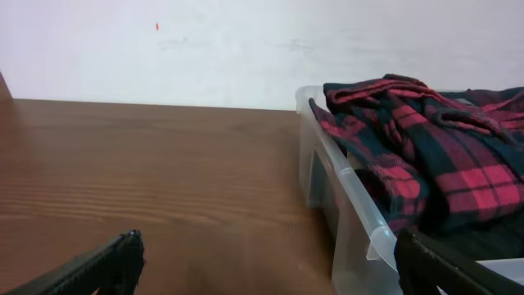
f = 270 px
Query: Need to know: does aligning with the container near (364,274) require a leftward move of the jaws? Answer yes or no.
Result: no
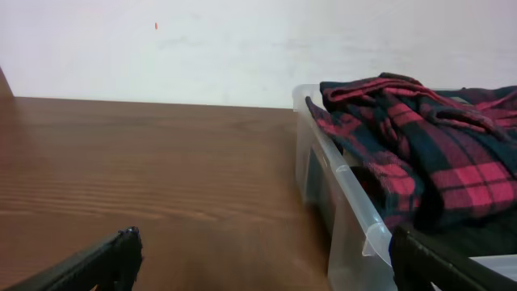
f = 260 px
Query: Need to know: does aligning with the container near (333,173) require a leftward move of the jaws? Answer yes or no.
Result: no
